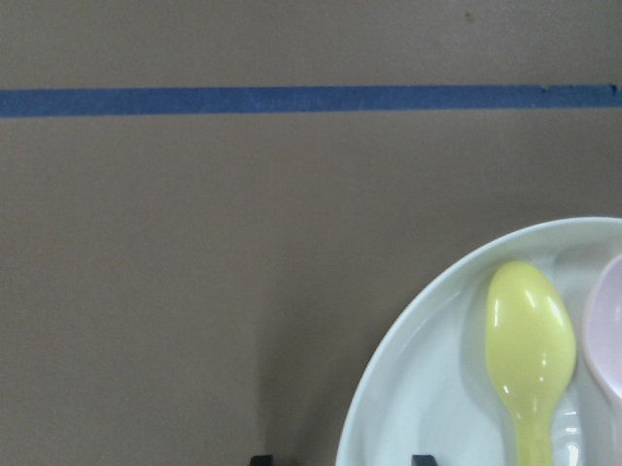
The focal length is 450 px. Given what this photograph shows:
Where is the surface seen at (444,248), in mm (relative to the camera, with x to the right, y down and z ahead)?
(50, 5, 170)

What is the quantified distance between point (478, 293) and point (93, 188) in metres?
0.140

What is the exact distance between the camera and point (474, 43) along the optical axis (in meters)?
0.177

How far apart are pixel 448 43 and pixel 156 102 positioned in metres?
0.113

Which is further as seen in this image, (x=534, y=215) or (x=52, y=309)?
(x=534, y=215)

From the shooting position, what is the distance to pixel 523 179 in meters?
0.176

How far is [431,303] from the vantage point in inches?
6.15

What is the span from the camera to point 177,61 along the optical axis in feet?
0.533

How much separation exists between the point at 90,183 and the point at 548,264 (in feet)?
0.543

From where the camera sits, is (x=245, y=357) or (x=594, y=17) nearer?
(x=245, y=357)

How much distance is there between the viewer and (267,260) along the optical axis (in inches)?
6.34

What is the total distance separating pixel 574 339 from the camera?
160mm

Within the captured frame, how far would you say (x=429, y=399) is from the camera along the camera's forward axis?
159mm

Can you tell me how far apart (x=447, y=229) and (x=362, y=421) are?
7.6 cm

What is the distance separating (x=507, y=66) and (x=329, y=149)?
0.080 metres

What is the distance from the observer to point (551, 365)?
0.510 ft

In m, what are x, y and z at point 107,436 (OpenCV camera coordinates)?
(-0.068, 0.067, 0.150)

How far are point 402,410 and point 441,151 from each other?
0.096 meters

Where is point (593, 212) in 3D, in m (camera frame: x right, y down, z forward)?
(0.112, -0.009, 0.178)

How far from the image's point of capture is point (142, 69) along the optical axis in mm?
161
